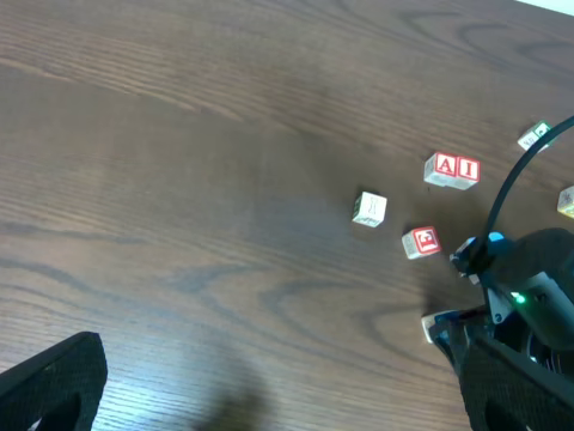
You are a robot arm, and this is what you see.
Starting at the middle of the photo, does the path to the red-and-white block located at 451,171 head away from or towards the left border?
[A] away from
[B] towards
A
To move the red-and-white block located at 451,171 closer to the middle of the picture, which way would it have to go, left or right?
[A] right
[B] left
B
